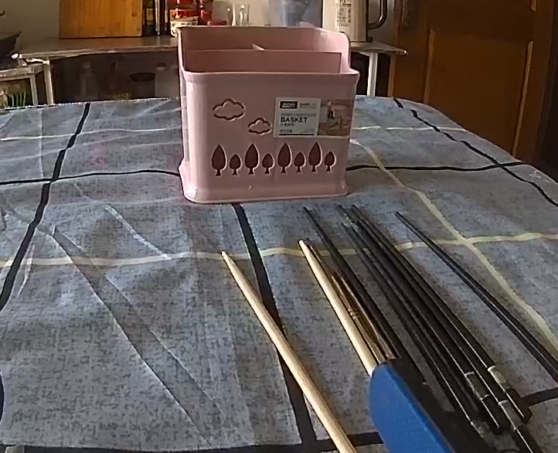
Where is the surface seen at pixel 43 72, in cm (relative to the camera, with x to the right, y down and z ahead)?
(-66.4, -45.4, 120.0)

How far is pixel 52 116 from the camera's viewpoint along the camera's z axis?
603 millimetres

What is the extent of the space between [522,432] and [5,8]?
1.92 m

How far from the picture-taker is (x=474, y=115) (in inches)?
67.98

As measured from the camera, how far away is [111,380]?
0.690 feet

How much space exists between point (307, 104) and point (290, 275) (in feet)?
0.51

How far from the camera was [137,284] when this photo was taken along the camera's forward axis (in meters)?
0.28

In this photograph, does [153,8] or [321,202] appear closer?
[321,202]

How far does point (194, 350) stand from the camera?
0.24 meters

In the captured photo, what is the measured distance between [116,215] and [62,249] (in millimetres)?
57

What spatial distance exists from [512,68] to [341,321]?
1.81 m

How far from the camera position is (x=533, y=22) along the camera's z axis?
5.256 feet

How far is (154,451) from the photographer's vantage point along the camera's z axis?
0.18 meters

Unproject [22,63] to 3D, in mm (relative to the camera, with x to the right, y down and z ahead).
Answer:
(-723, -482, 1168)

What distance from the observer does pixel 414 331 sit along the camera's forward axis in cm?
26.4

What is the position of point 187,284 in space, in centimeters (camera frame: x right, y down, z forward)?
(-5.6, 3.6, 28.5)

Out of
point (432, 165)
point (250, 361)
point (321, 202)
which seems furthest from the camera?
point (432, 165)

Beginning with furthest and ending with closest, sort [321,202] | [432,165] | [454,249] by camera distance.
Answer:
[432,165] > [321,202] > [454,249]

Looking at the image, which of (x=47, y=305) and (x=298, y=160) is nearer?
(x=47, y=305)

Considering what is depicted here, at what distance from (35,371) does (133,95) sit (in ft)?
5.09

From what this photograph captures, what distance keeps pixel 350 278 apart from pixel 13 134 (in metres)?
0.47

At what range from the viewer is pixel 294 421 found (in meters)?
0.20

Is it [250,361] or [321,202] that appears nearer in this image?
[250,361]
